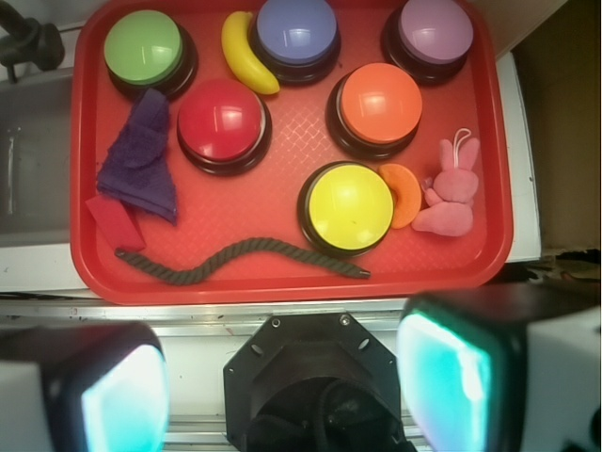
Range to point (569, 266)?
284 millimeters.

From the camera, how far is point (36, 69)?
298 millimeters.

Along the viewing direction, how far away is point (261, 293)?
274 millimeters.

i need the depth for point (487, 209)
291 millimeters.

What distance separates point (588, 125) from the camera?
245 millimeters.

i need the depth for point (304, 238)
287 millimeters.

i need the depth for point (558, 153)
279 millimeters.

